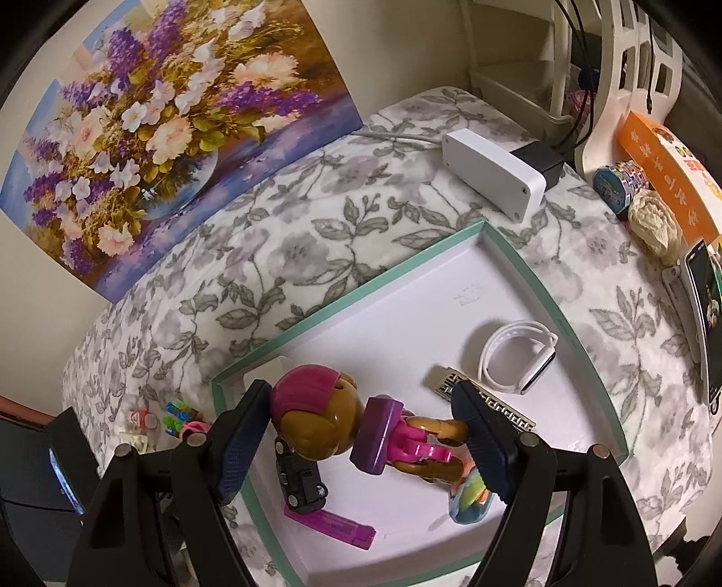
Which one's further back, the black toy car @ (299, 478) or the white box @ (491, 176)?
The white box
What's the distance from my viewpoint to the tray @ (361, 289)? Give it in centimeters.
21.8 cm
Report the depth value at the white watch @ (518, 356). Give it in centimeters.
18.7 cm
